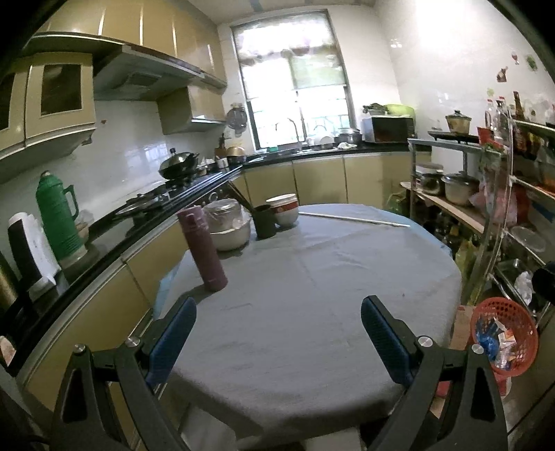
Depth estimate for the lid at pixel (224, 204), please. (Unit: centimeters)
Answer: 69.2 centimeters
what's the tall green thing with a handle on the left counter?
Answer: it looks like a thermos flask.
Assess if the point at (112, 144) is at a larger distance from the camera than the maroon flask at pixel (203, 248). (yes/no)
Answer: Yes
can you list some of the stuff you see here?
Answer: table, cabinets, window, pots, shelves, flask, basket
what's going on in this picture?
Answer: it's a kitchen with a big grey table in the middle, dark counters along the walls and a gripper's dark fingers at the bottom edge.
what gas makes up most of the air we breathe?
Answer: nitrogen
